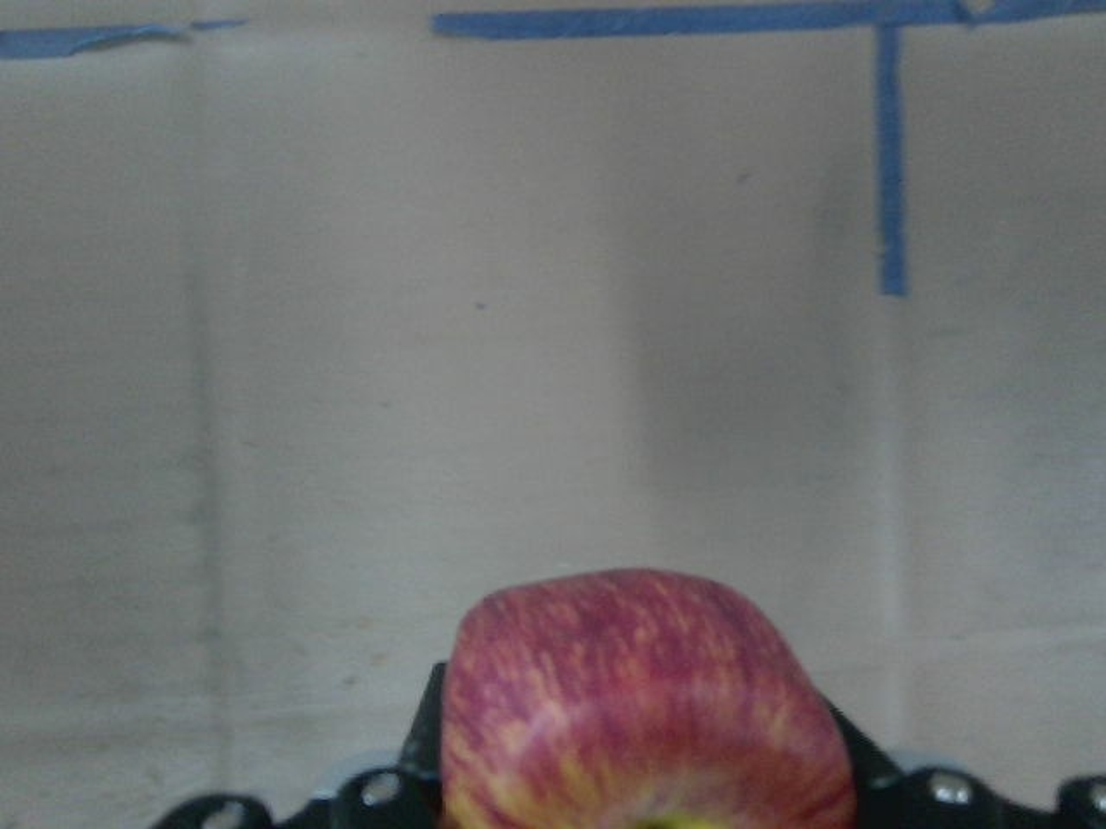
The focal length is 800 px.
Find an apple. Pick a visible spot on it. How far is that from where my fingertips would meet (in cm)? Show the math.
Where the fingertips would meet: at (617, 709), depth ~ 16.0 cm
Apple: at (616, 698), depth ~ 13.0 cm
Ahead = object depth - fingertip depth = 13.0 - 16.0 = -3.0 cm
Right of the fingertips ~ -0.2 cm
Down from the fingertips ~ -1.3 cm
Total distance = sqrt(ahead**2 + right**2 + down**2) = sqrt((-3.0)**2 + (-0.2)**2 + (-1.3)**2) = 3.3 cm
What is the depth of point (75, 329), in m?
0.291
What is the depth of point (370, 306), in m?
0.300
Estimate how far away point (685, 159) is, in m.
0.309
